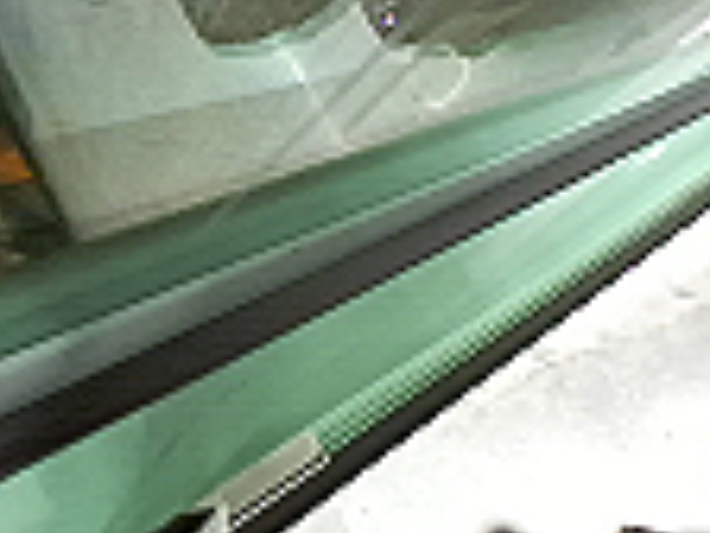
The distance from the camera to the surface at x=637, y=466 comes out to 38.3 in.
Measured in 3D, the distance from the surface at x=3, y=402 to the surface at x=573, y=472 is 38.8 in.
The segment joining the surface at x=706, y=282 and the surface at x=637, y=466 has a length of 14.3 in.
The distance from the camera to the surface at x=573, y=472 comes out to 38.5 in.
